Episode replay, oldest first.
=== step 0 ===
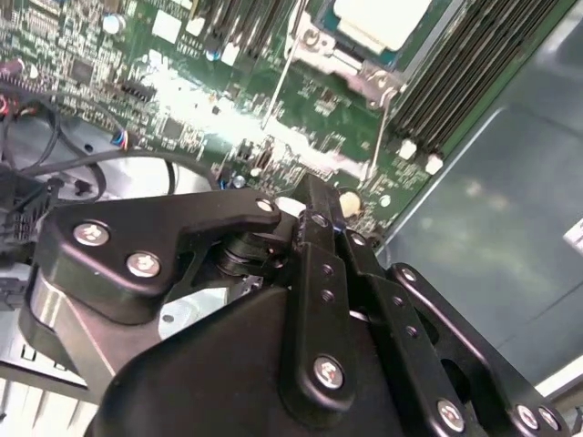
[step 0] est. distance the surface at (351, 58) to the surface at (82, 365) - 7.6 in
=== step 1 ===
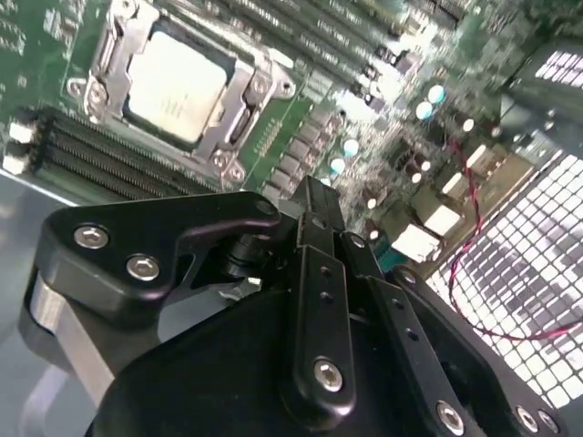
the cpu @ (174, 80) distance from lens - 7.1 in
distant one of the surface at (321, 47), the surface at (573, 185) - the surface at (321, 47)
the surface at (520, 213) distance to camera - 6.6 in
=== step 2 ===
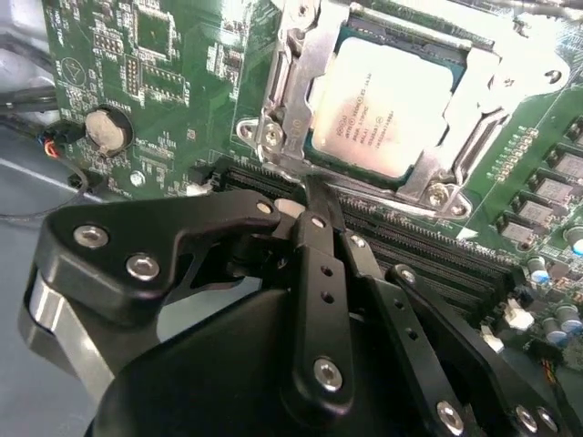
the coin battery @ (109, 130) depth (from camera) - 6.6 in
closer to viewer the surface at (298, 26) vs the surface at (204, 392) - the surface at (204, 392)
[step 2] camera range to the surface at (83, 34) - 6.0 in
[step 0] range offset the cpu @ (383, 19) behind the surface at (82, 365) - 4.7 in
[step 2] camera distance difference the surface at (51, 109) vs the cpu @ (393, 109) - 2.6 in
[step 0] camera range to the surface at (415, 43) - 7.9 in
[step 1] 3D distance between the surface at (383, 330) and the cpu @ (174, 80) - 6.1 in
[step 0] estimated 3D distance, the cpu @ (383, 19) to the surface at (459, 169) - 4.0 in
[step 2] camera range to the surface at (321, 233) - 4.7 in
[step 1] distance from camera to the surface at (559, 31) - 6.6 in
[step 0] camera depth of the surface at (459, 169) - 8.8 in
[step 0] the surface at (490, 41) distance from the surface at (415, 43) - 1.7 in
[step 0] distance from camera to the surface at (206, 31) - 7.4 in
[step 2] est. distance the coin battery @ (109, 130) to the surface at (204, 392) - 5.8 in
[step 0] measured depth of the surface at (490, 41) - 7.9 in
